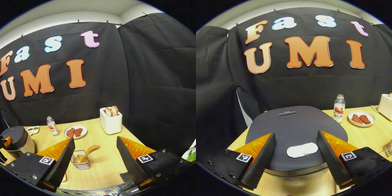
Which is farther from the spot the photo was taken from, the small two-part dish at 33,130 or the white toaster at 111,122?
The small two-part dish.

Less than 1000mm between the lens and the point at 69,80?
Yes.

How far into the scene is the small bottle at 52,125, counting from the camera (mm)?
578mm.

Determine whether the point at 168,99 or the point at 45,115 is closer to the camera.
The point at 168,99.

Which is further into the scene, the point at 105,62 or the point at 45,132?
The point at 105,62.

